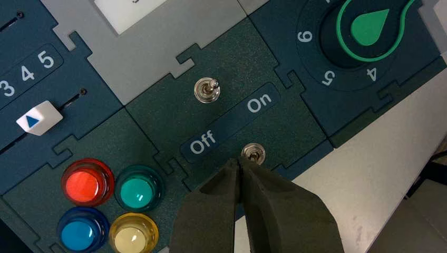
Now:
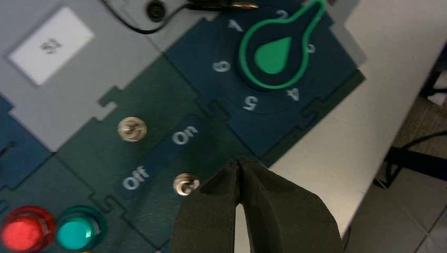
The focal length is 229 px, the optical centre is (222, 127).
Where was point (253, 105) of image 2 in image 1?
[331, 80]
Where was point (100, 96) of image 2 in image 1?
[180, 52]
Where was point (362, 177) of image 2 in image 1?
[403, 178]
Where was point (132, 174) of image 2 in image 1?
[200, 138]
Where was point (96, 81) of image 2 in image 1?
[177, 36]
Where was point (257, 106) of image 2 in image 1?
[334, 81]
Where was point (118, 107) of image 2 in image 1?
[195, 65]
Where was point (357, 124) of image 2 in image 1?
[405, 123]
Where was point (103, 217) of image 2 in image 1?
[163, 180]
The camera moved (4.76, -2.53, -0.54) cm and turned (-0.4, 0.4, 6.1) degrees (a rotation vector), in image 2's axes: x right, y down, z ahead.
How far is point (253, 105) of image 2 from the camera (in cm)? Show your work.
Match in image 1: (331, 80)
Lens distortion: small
With the camera's turn undone = (331, 80) rotated by (0.4, -0.4, -6.1) degrees = (324, 67)
Disparity in x = 324 − 253 = 71 px
Pixels from centre = 324 − 222 = 102 px
Depth = (focal length × move right − pixels from centre × move ahead) / disparity = (229 × 4.76 − 102 × (-0.54)) / 71 = (1090.04 − (-55.08)) / 71 = 1145.12 / 71 = 16.1 cm
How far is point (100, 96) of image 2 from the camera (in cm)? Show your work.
Match in image 1: (180, 52)
Lens distortion: small
With the camera's turn undone = (180, 52) rotated by (0.4, -0.4, -6.1) degrees = (170, 55)
Disparity in x = 170 − 100 = 70 px
Pixels from centre = 170 − 222 = -52 px
Depth = (focal length × move right − pixels from centre × move ahead) / disparity = (229 × 4.76 − (-52) × (-0.54)) / 70 = (1090.04 − 28.08) / 70 = 1061.96 / 70 = 15.2 cm
